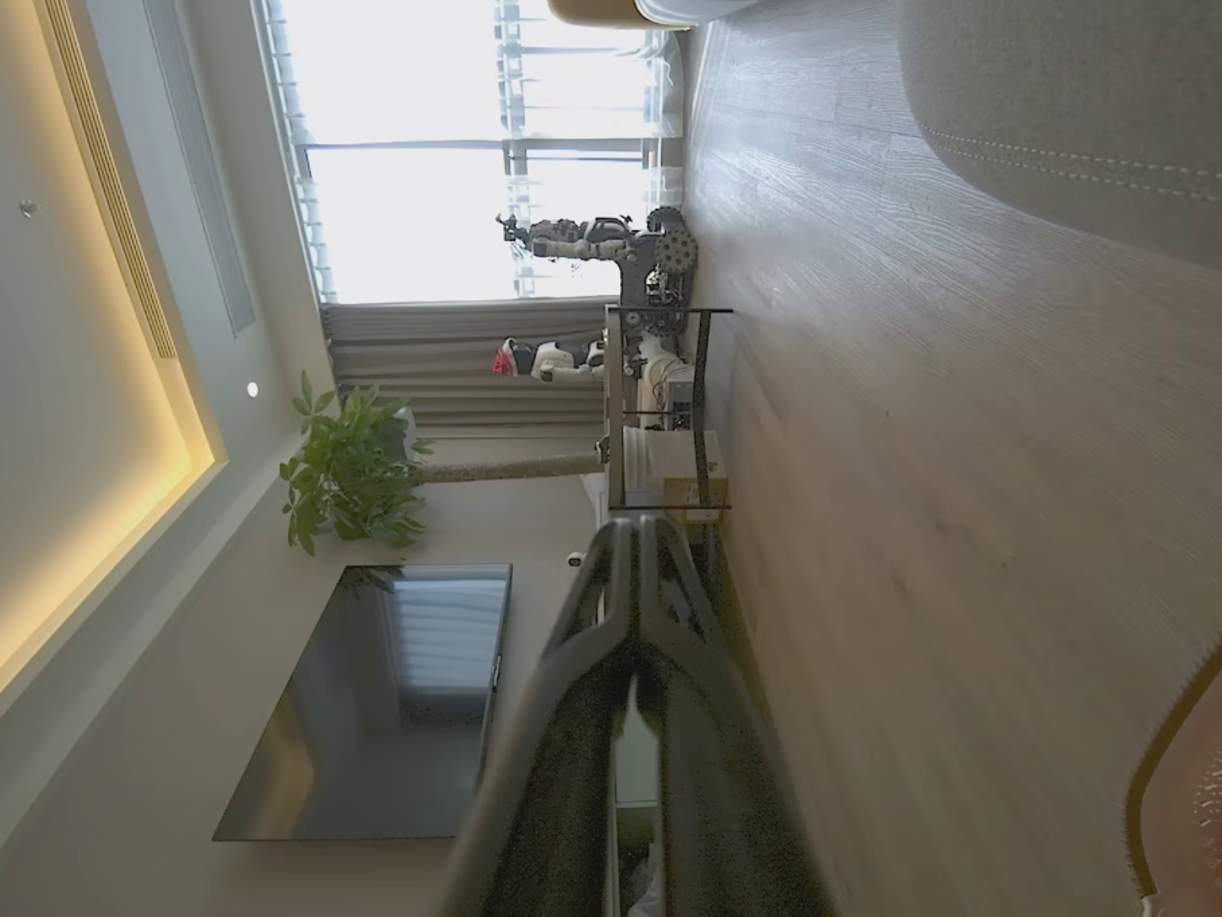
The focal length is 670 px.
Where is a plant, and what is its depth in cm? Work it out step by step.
Location: (350, 473)
Opposite edges: (348, 539), (357, 387)
Size in the image = √((357 − 348)² + (539 − 387)²) = 152 px
True size ≈ 91.9 cm
Distance = focal length × true size / size in the image = 670 × 91.9 / 152 = 405.1 cm
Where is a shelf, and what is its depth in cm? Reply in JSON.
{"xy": [666, 407], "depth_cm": 316.3}
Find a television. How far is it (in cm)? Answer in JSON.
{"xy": [390, 702], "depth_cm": 262.7}
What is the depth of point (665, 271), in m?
3.462
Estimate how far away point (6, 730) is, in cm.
236.6
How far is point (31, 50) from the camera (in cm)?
269.3
